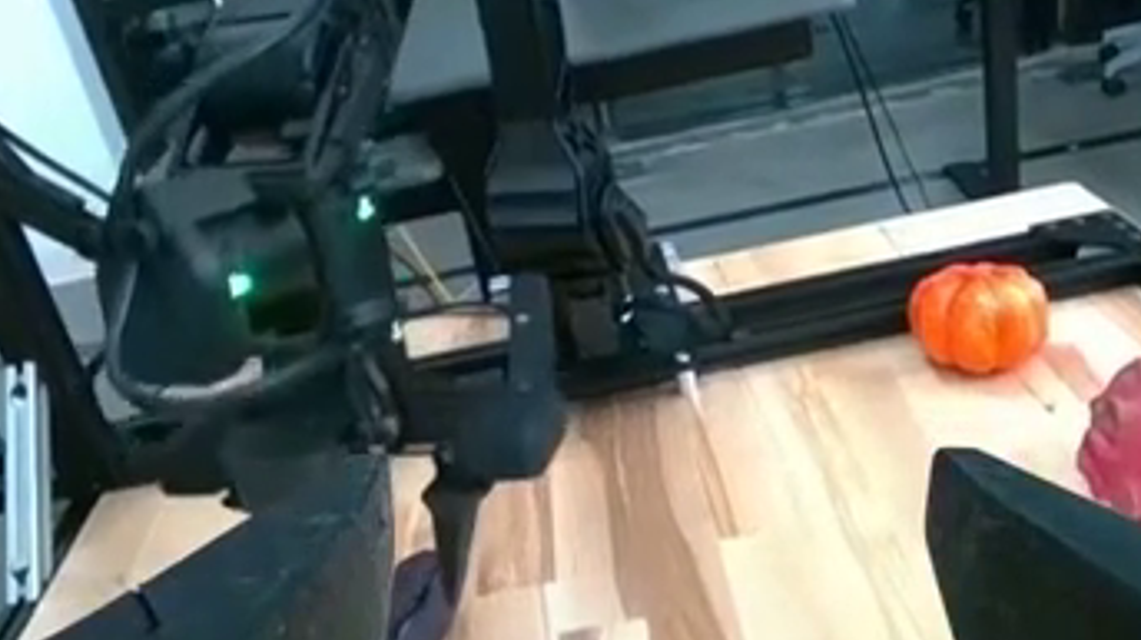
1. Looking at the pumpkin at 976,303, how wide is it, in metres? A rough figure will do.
0.08 m.
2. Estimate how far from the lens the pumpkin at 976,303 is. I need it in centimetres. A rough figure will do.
64 cm.
